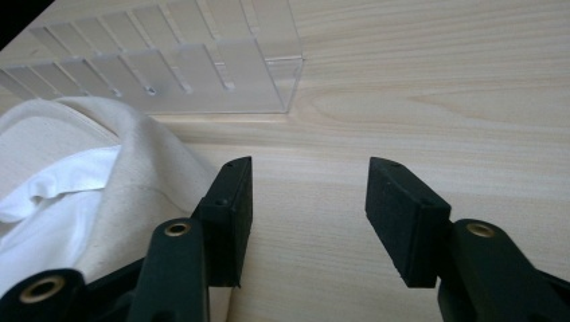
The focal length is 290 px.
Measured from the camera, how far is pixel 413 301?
133mm

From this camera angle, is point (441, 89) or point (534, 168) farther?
point (441, 89)

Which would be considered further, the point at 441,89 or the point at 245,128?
the point at 245,128

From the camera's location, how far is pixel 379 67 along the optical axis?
21.7 cm

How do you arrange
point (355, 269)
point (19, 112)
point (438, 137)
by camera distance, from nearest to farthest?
point (355, 269), point (438, 137), point (19, 112)

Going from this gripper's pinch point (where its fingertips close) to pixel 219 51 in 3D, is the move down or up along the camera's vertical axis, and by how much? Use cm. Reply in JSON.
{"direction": "up", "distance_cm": 7.6}

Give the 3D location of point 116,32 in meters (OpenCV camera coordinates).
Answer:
(-0.158, -0.120, 0.272)

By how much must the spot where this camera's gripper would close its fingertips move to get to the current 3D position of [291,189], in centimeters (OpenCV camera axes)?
(-0.5, 1.2, 7.1)

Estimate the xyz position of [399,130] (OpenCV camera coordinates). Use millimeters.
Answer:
(72, -19, 183)

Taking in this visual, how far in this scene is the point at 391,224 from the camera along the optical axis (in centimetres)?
8.3

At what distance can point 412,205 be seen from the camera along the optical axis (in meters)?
0.072

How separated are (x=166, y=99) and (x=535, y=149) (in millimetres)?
251

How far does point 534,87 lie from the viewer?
172mm

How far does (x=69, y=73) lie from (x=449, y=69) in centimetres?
29.4

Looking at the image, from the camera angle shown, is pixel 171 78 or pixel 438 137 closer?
pixel 438 137

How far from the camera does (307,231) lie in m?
0.166

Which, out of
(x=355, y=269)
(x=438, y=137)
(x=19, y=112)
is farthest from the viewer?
(x=19, y=112)

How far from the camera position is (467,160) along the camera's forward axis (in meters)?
0.160

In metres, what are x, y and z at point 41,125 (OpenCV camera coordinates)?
(-0.182, -0.026, 0.216)

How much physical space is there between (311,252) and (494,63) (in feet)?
0.558

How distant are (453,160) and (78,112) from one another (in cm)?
24.8

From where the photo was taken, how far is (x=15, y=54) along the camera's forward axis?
46.1 centimetres

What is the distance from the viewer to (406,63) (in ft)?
0.694

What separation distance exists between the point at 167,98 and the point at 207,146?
5.7 centimetres

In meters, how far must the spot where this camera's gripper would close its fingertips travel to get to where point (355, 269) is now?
0.066

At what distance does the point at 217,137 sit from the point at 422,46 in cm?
17.0

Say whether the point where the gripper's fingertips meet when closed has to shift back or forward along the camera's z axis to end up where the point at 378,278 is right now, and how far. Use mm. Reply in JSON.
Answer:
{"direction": "forward", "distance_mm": 30}
